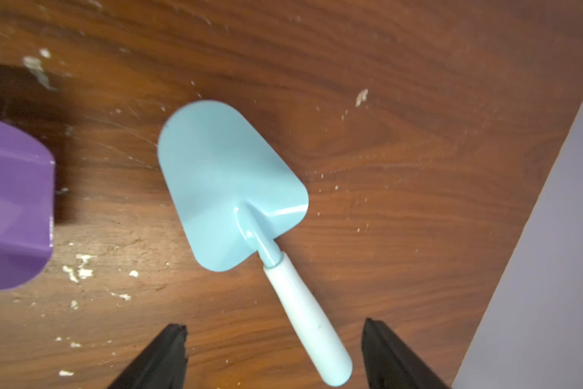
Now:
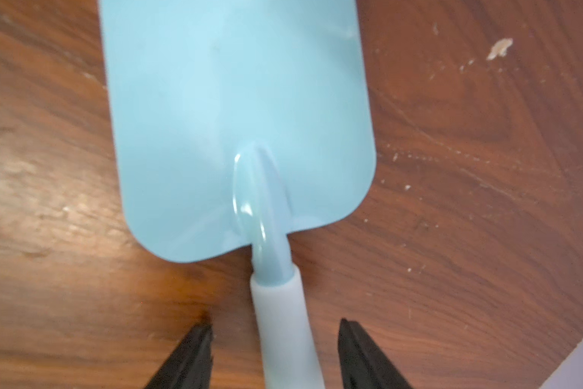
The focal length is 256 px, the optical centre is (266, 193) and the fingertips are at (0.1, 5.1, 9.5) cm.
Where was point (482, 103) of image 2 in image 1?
[363, 127]
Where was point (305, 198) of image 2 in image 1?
[276, 220]
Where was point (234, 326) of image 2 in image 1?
[264, 294]
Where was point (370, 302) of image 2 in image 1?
[341, 256]
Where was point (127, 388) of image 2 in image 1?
[218, 342]
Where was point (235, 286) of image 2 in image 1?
[257, 272]
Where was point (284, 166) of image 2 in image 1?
[258, 205]
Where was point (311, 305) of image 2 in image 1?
[303, 269]
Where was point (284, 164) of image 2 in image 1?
[257, 204]
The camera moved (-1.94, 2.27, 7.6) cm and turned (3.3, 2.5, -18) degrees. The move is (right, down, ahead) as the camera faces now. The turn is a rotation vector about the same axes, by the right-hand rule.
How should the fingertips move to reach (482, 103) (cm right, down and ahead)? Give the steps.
Same point in image 1: (363, 127)
Lens distortion: small
Without the rotation = (363, 127) rotated by (-3.3, -2.5, 18) degrees = (363, 174)
Parallax in x = 363 − 482 = -119 px
Pixels from centre = 363 − 266 = 97 px
Depth = (focal length × move right − pixels from centre × move ahead) / parallax = (256 × (-1.94) − 97 × 7.6) / (-119) = (-496.64 − 737.2) / (-119) = -1233.84 / (-119) = 10.4 cm
Right of the camera ≈ 8.8 cm
Down from the camera ≈ -3.4 cm
From the fingertips = (right, down, depth) − fingertips = (8.8, -3.4, 10.4) − (0.1, 5.1, 9.5) = (8.7, -8.5, 0.9) cm
Between the fingers? no
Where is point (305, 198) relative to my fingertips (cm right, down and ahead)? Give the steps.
Same point in image 1: (276, 220)
Lens distortion: small
Without the rotation = (276, 220) rotated by (-3.3, -2.5, 18) degrees = (254, 235)
Parallax in x = 254 − 305 = -51 px
Pixels from centre = 254 − 266 = -12 px
Depth = (focal length × move right − pixels from centre × move ahead) / parallax = (256 × (-1.94) − (-12) × 7.6) / (-51) = (-496.64 − (-91.2)) / (-51) = -405.44 / (-51) = 7.9 cm
Right of the camera = (x − centre x) × depth / focal length = (305 − 266) × 7.9 / 256 = 1.2 cm
Down from the camera = (y − centre y) × depth / focal length = (198 − 193) × 7.9 / 256 = 0.2 cm
From the fingertips = (right, down, depth) − fingertips = (1.2, 0.2, 7.9) − (0.1, 5.1, 9.5) = (1.1, -4.9, -1.6) cm
Between the fingers? no
